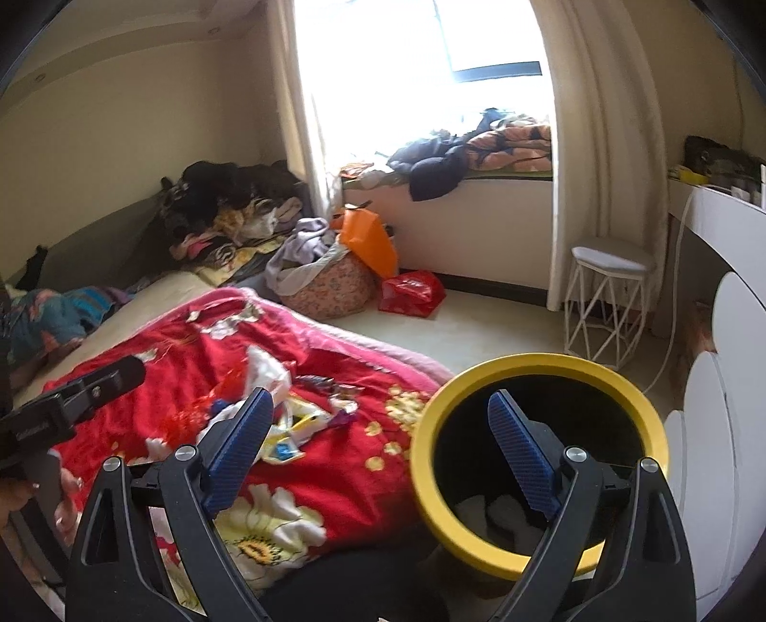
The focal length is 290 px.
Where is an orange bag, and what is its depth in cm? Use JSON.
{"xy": [371, 242], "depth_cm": 159.5}
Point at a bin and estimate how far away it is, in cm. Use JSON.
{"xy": [541, 366], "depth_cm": 32.6}
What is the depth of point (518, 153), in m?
1.10
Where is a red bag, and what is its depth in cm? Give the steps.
Location: (412, 292)
Edges: (380, 288), (444, 297)
Size in the image = sqrt((444 - 380)**2 + (297 - 288)**2) = 65 px
Physical size ~ 37.0 cm
Distance from the camera = focal length * physical size / size in the image = 290 * 37.0 / 65 = 165.1 cm
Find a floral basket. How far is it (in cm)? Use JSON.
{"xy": [331, 287], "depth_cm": 157.4}
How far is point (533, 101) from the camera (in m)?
1.05
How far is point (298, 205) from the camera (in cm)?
188.2
